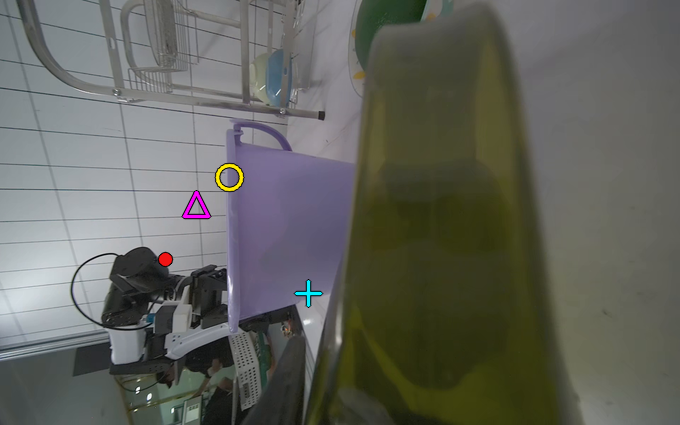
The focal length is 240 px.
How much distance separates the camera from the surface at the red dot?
Depth: 0.822 m.
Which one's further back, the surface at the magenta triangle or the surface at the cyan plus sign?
The surface at the magenta triangle is the farther one.
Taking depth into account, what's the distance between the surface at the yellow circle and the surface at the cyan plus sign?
Somewhere around 0.138 m.
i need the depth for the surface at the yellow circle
Maybe 0.195 m.
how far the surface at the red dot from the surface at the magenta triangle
I get 0.216 m.
